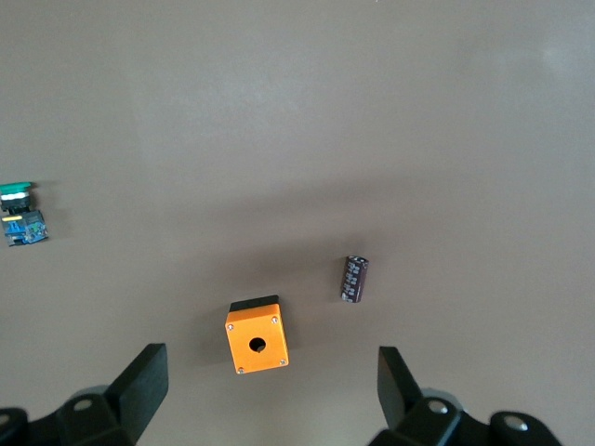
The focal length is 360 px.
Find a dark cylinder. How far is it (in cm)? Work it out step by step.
Position in the image: (356, 265)
Edges: (350, 302), (358, 256)
Span in pixels = √((358 - 350)² + (302 - 256)²) = 47 px
Physical span ≈ 6.7 cm
Depth = focal length · physical span / span in pixels = 360 · 6.7 / 47 = 51.3 cm
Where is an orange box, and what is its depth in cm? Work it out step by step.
Position in the image: (255, 322)
Edges: (249, 299), (262, 369)
Span in pixels = √((262 - 249)² + (369 - 299)²) = 71 px
Physical span ≈ 9.6 cm
Depth = focal length · physical span / span in pixels = 360 · 9.6 / 71 = 48.7 cm
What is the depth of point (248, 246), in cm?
50.9
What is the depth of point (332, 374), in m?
0.57
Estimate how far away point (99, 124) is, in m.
0.46
